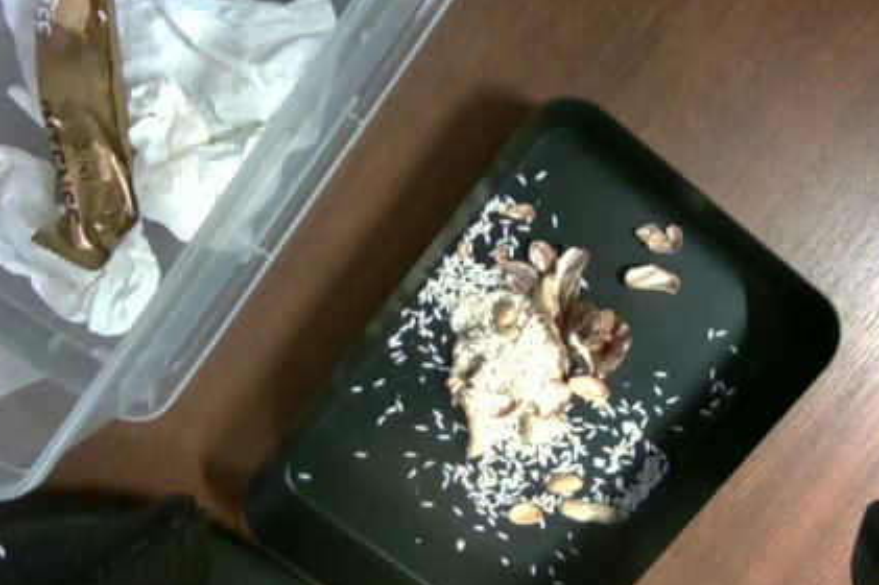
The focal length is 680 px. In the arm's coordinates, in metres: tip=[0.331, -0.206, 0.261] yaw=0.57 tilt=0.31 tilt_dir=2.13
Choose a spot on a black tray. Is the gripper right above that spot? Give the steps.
Black tray: pixel (339, 519)
Spot straight below the gripper: (526, 291)
Offset right in the picture ≈ -0.104 m
Offset up in the picture ≈ -0.131 m
Picture right, in the arm's axes = (cos(yaw), sin(yaw)) = (cos(0.57), sin(0.57)) = (0.842, 0.540)
Picture up, in the arm's axes = (-sin(yaw), cos(yaw)) = (-0.540, 0.842)
Move = offset right × picture right + offset up × picture up = -0.104 × (0.842, 0.540) + (-0.131) × (-0.540, 0.842) = (-0.017, -0.166) m
Goal = tip + move = (0.331, -0.206) + (-0.017, -0.166) = (0.314, -0.372) m
Distance to move = √((-0.017)² + (-0.166)²) = 0.167 m
Lined up (within 0.02 m)? 0.167 ≥ 0.02, so no
